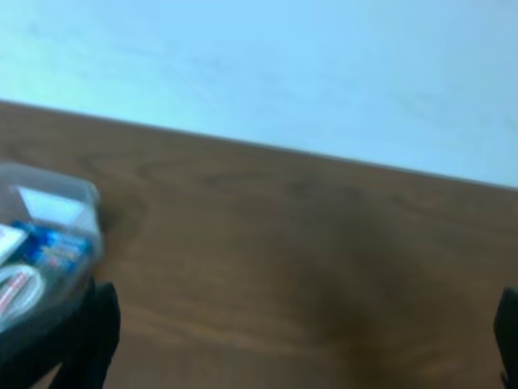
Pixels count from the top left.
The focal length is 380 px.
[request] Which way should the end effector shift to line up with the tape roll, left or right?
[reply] Left.
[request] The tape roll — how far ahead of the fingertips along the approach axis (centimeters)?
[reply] Approximately 22.0 centimeters.
